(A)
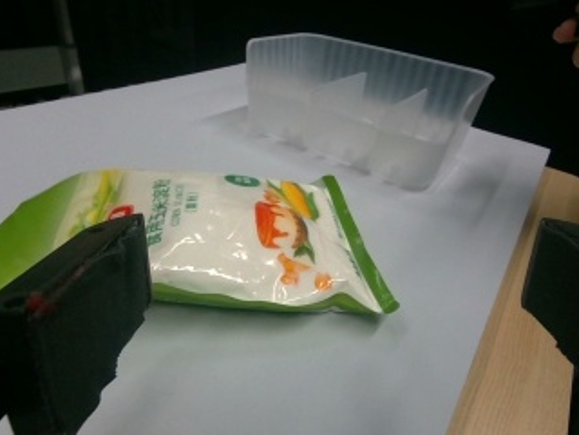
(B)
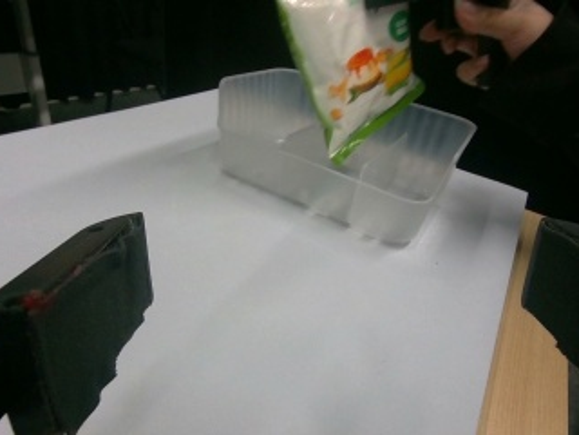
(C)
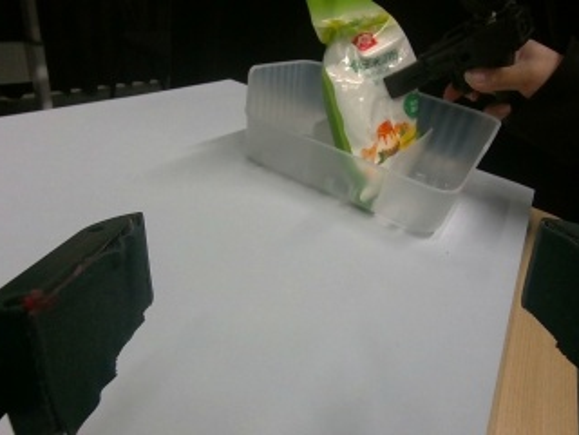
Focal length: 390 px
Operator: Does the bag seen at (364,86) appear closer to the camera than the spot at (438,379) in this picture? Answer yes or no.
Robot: No
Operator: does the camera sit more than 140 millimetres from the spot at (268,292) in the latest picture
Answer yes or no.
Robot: Yes
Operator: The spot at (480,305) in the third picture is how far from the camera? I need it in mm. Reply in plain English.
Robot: Estimated at 286 millimetres.
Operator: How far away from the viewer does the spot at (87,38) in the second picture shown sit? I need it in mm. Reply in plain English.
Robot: The camera is 2350 millimetres from the spot at (87,38) in the second picture shown.
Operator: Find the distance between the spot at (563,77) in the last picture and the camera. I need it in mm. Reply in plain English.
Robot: Close to 353 millimetres.
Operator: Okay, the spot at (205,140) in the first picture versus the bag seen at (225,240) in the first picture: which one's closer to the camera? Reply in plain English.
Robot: That's the bag seen at (225,240) in the first picture.
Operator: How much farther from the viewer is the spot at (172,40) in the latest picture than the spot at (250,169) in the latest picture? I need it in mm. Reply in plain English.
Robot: About 1125 millimetres.
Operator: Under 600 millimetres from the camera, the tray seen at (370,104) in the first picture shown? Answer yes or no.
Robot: Yes
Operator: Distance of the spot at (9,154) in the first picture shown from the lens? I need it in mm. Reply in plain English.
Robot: Somewhere near 354 millimetres.
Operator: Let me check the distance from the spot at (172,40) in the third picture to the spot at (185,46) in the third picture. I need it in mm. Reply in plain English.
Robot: Roughly 57 millimetres in a straight line.
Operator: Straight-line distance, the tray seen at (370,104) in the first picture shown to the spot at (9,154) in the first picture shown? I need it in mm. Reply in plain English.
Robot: The distance is about 383 millimetres.
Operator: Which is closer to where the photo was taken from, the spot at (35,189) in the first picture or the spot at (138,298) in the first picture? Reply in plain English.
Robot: The nearer one is the spot at (138,298) in the first picture.
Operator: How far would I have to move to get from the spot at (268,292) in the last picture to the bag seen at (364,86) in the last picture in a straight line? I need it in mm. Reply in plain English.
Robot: It's about 220 millimetres.
